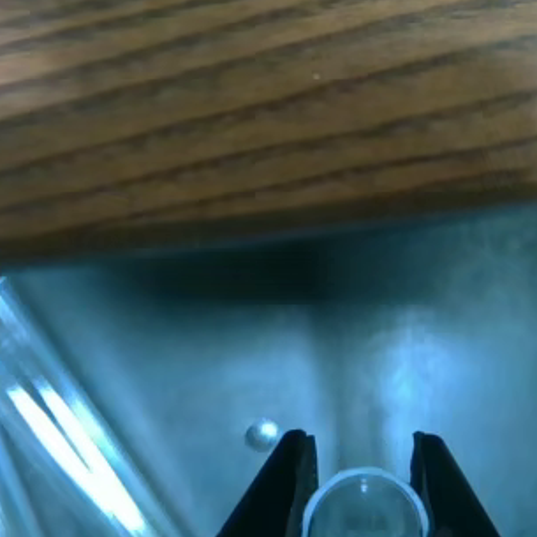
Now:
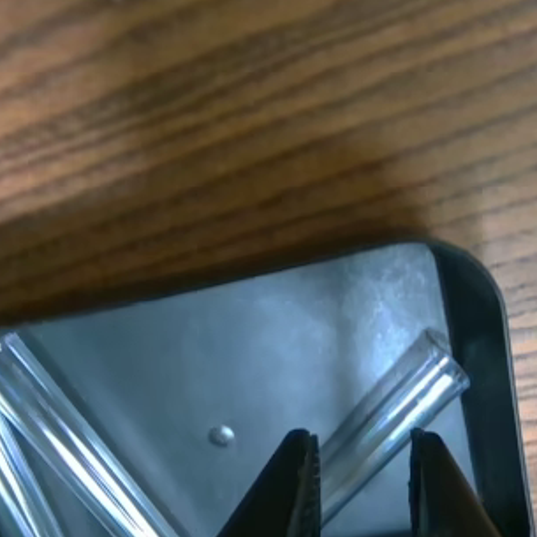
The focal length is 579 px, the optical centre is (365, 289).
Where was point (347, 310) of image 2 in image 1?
[454, 289]
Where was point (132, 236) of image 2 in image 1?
[178, 159]
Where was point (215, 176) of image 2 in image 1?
[305, 87]
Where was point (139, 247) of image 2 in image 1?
[186, 175]
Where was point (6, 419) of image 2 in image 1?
out of view
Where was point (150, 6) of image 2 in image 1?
out of view
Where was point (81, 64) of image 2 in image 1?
out of view
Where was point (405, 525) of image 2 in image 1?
on the gripper
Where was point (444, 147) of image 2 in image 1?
out of view
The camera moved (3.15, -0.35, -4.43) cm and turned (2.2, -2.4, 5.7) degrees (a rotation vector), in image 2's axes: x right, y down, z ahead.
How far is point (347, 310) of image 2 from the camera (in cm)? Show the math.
In image 1: (454, 289)
Lens distortion: small
Without the rotation = (454, 289) rotated by (-2.2, 2.4, -5.7) degrees = (480, 301)
Shift in x = 480 - 347 = 133 px
Pixels from centre = 480 - 365 = 115 px
Depth = (focal length · move right - pixels from centre · move ahead) / shift = (579 · 3.15 - 115 · (-4.43)) / 133 = (1823.85 - (-509.45)) / 133 = 2333.3 / 133 = 17.5 cm
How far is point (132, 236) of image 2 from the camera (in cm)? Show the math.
In image 1: (178, 159)
Lens distortion: small
Without the rotation = (178, 159) rotated by (-2.2, 2.4, -5.7) degrees = (195, 201)
Shift in x = 195 - 132 = 63 px
Pixels from centre = 195 - 365 = -170 px
Depth = (focal length · move right - pixels from centre · move ahead) / shift = (579 · 3.15 - (-170) · (-4.43)) / 63 = (1823.85 - 753.1) / 63 = 1070.75 / 63 = 17.0 cm
